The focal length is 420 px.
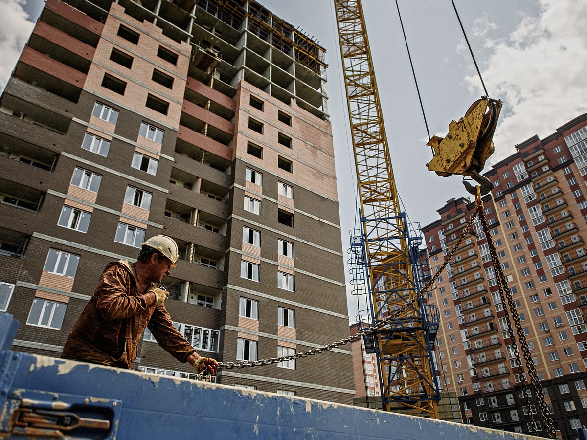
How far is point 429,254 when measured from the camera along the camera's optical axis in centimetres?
7600

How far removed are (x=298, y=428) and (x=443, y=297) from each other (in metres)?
72.6

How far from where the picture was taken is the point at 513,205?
61.4 m

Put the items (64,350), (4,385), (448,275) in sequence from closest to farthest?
(4,385)
(64,350)
(448,275)

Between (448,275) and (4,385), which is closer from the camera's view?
(4,385)

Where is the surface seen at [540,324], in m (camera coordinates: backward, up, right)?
(-53.56, -13.37, 31.65)

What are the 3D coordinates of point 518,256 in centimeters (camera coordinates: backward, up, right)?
(-5900, -514, 3169)

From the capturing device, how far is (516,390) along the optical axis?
177 feet

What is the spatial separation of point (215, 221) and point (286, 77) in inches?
768

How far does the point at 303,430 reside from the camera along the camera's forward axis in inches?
112

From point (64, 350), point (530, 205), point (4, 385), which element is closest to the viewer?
point (4, 385)

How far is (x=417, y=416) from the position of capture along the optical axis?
11.7 feet

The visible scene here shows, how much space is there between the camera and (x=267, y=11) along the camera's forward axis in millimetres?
44906

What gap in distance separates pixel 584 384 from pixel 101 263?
168ft

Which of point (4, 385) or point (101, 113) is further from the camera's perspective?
point (101, 113)

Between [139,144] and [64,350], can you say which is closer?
[64,350]

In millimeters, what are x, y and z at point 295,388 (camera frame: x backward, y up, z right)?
(-24328, -9825, 100)

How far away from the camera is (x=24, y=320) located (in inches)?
712

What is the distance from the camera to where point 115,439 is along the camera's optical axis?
221 cm

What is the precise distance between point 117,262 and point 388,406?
2458 cm

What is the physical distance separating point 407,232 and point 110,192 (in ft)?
61.9

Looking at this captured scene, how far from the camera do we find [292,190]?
32.8 m

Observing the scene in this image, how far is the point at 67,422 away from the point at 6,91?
26.0m
